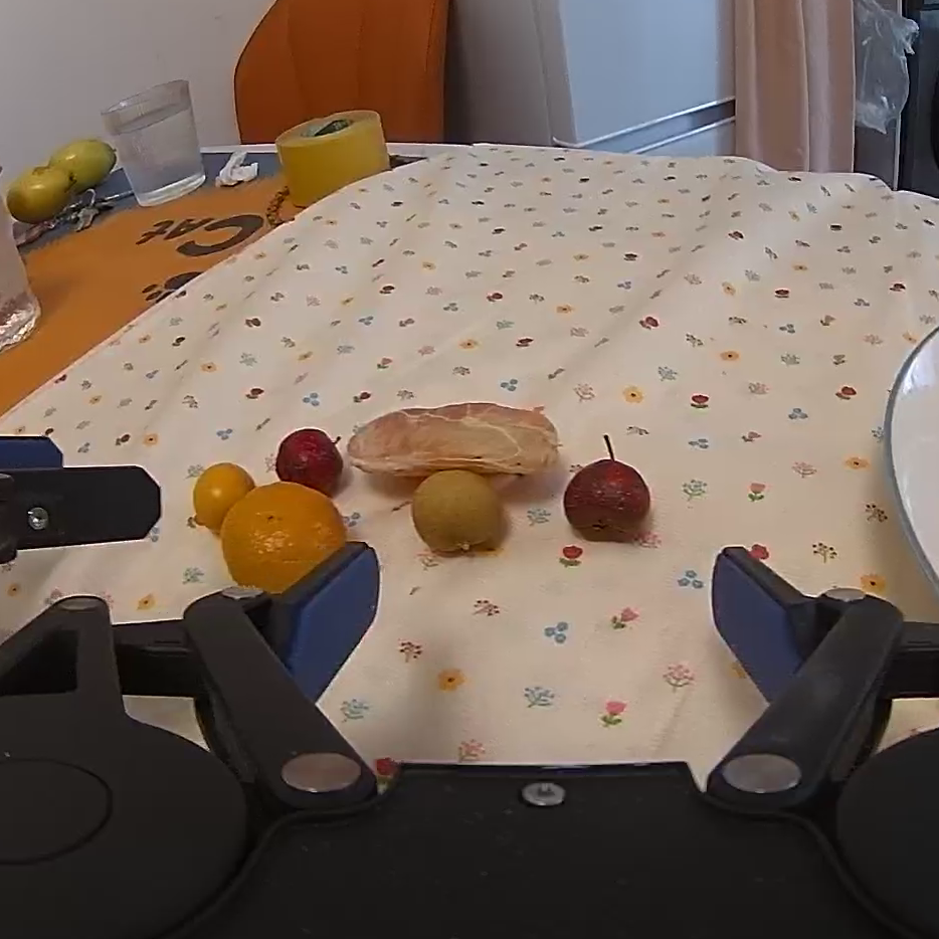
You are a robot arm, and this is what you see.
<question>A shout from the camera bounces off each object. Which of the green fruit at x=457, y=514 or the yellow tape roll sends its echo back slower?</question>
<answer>The yellow tape roll.</answer>
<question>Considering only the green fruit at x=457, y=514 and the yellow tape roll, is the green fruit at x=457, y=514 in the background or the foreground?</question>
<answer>The foreground.</answer>
